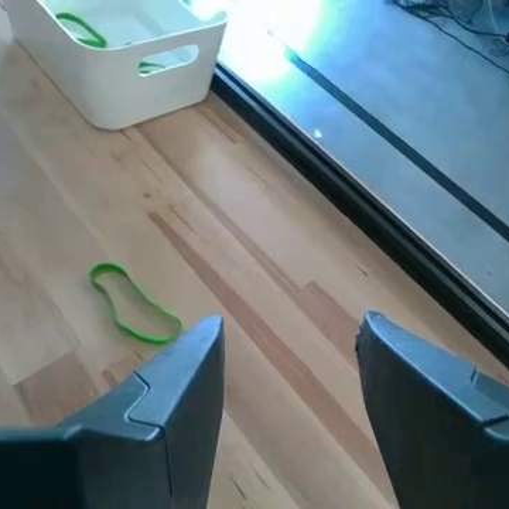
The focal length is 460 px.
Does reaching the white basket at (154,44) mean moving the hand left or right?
left
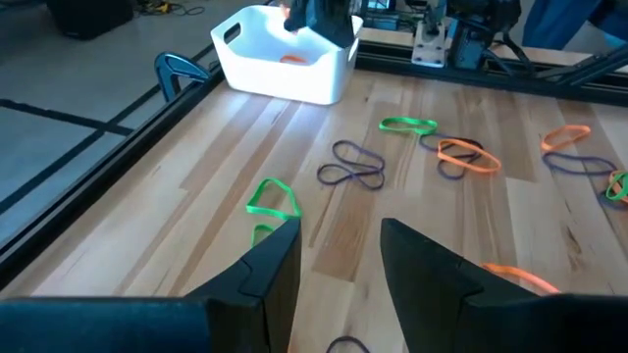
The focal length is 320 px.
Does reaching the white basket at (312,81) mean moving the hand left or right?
left
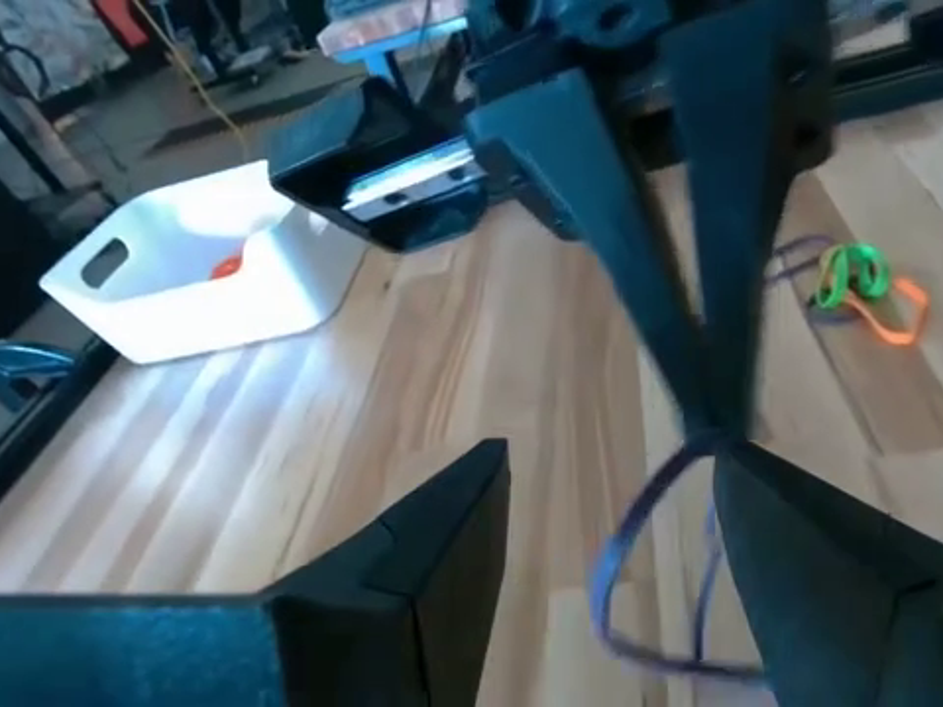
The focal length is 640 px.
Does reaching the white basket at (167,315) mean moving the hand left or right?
left
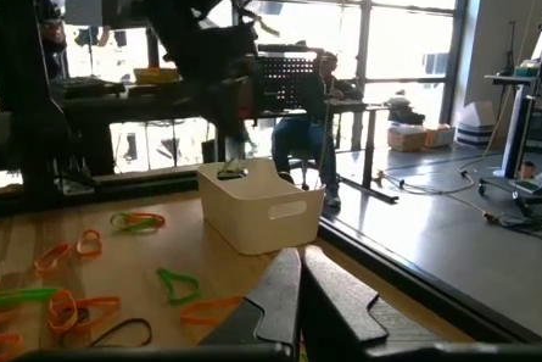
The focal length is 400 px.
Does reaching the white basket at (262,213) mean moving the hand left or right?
left
